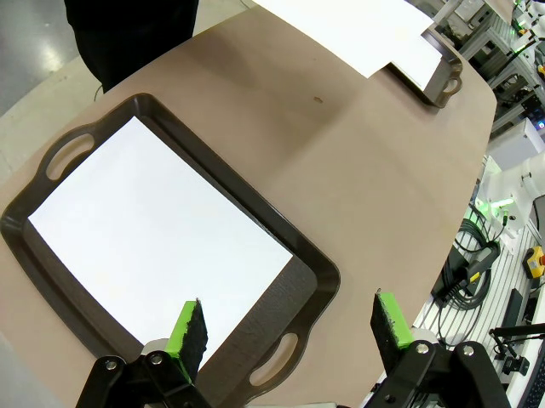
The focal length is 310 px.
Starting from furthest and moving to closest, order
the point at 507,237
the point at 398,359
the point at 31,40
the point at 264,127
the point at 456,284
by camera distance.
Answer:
the point at 31,40 → the point at 507,237 → the point at 456,284 → the point at 264,127 → the point at 398,359

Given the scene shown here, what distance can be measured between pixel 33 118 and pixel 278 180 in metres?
1.515

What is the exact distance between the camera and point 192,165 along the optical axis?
0.396 metres

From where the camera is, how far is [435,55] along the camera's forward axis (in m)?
0.698

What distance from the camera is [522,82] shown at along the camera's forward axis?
190.4 cm

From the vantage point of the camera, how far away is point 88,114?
14.76 inches

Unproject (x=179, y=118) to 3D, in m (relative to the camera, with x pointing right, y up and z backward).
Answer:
(-0.134, 0.129, -0.417)

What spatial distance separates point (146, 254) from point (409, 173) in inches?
17.93

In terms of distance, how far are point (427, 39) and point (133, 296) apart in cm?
91.0

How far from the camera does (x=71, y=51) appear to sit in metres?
1.369

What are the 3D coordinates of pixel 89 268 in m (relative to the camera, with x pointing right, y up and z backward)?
(-0.216, -0.071, -0.316)

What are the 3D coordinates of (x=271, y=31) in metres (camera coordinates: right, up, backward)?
(-0.003, 0.341, -0.529)

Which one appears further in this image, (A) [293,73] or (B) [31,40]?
(B) [31,40]

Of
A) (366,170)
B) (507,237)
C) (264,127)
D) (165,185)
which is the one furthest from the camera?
(507,237)

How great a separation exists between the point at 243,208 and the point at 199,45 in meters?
0.302

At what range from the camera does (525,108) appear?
1757 millimetres

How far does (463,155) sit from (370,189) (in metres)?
0.321

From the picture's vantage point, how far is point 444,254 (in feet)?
1.654

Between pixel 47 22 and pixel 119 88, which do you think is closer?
pixel 119 88

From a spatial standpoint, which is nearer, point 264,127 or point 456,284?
point 264,127

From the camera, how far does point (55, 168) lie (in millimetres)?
332

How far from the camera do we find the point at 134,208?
14.01 inches

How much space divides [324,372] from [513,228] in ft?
2.722
